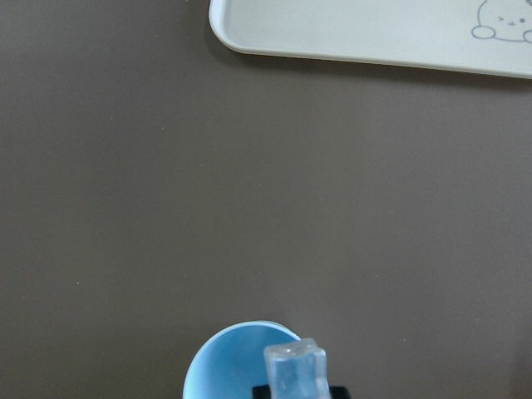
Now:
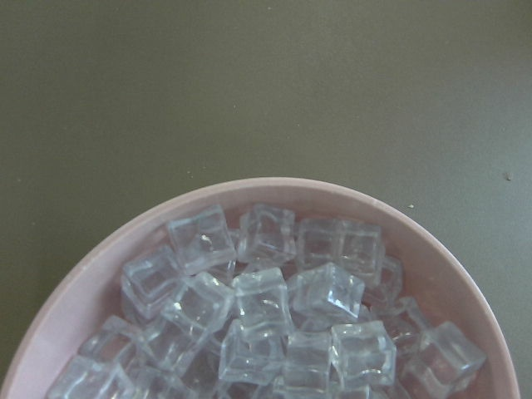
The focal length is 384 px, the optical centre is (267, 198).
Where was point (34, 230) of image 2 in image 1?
[498, 366]
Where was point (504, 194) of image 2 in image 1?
out of view
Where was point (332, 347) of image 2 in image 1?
out of view
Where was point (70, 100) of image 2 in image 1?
[500, 250]
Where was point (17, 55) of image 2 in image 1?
[450, 217]
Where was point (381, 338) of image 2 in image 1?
out of view
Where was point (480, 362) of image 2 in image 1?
out of view
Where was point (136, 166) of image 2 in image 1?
out of view
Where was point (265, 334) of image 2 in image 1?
out of view
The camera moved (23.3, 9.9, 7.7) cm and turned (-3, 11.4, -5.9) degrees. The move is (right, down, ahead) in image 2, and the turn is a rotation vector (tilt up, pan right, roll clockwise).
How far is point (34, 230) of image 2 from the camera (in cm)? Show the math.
In image 1: (498, 366)
Lens distortion: small
Corrected for the turn = (498, 366) rotated by (3, -11.4, 5.9) degrees = (386, 346)
Disparity in x = 386 - 34 = 352 px
Pixels from centre = 386 - 267 = 119 px
Depth = (focal length × move right - pixels from centre × move ahead) / disparity = (384 × 23.3 - 119 × 7.7) / 352 = (8947.2 - 916.3) / 352 = 8030.9 / 352 = 22.8 cm
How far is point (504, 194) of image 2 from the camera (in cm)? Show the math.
In image 1: out of view, so can't triangulate
Depth by eye ≈ 28.1 cm
